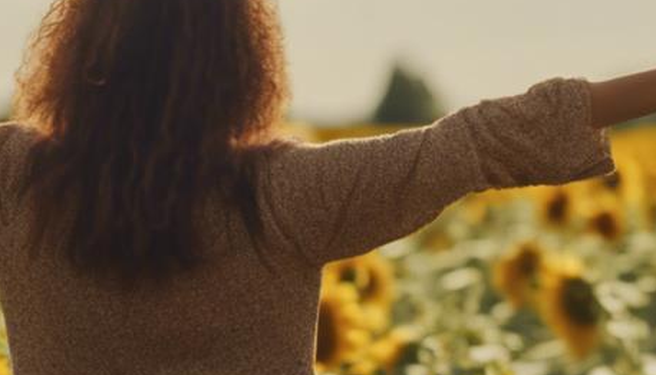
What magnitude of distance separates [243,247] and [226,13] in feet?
1.29

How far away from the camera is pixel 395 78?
60.5 m

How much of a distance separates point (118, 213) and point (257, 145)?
0.88 feet

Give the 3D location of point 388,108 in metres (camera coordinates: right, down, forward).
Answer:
(2.14, -2.81, 60.40)

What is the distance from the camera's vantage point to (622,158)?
698 inches

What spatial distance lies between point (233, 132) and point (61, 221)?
12.5 inches

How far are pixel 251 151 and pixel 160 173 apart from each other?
16 centimetres

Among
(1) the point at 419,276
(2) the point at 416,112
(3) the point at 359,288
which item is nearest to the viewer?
(3) the point at 359,288

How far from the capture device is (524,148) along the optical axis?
2644 mm

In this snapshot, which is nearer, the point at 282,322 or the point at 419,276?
the point at 282,322

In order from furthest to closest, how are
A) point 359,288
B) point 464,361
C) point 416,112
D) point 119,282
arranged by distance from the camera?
point 416,112 > point 359,288 > point 464,361 > point 119,282

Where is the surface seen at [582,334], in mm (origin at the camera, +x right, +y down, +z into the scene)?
(1104, 638, 7386)

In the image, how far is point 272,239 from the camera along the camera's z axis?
2.64 meters

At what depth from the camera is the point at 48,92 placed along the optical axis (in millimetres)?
2816

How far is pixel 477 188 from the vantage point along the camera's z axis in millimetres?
2617

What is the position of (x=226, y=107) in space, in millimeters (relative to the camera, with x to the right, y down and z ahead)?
(-165, -130, 2728)

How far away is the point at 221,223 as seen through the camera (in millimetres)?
2637

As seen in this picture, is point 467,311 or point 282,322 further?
point 467,311

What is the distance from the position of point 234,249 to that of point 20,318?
0.40 m

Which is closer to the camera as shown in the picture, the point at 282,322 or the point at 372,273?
the point at 282,322

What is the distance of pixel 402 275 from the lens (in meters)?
11.5

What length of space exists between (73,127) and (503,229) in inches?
492

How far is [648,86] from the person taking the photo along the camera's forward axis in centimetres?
271
